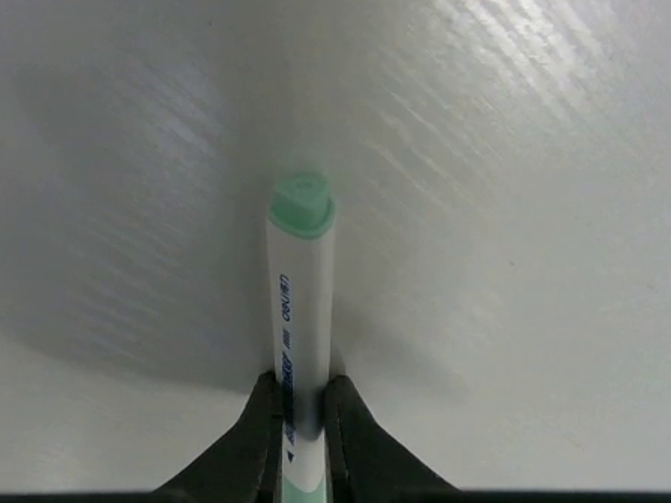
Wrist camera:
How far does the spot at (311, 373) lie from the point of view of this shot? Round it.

approximately 13 cm

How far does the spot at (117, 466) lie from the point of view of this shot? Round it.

approximately 17 cm

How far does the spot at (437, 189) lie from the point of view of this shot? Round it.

approximately 11 cm

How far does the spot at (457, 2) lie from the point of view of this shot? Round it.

approximately 9 cm

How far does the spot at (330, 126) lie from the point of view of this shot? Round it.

approximately 11 cm

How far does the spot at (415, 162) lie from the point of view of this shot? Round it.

approximately 11 cm

